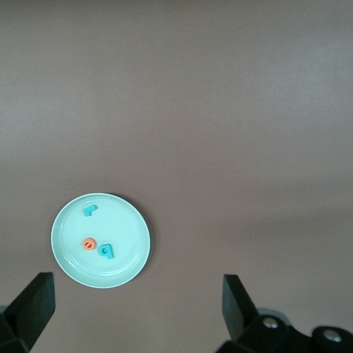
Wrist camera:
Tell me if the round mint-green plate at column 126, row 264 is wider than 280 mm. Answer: no
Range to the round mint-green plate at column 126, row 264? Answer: Looks like 589 mm.
